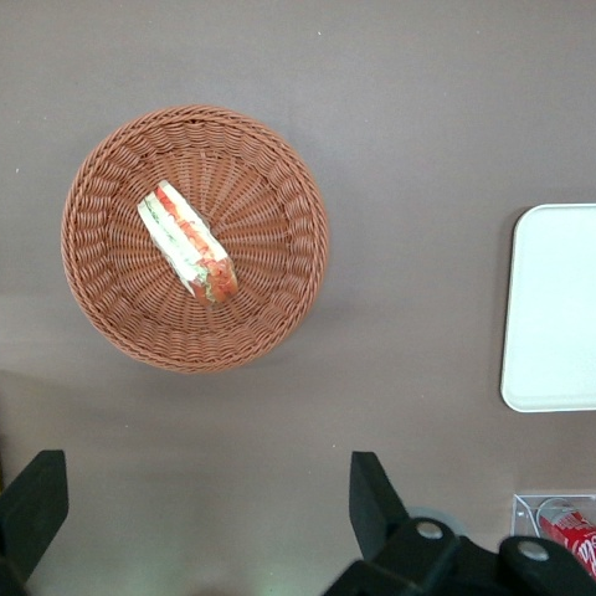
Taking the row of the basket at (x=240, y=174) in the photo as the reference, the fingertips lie below it.
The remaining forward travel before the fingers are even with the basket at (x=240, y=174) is 16.5 inches.
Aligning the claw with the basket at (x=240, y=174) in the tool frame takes 0.2 inches to the right and 5.3 inches up.
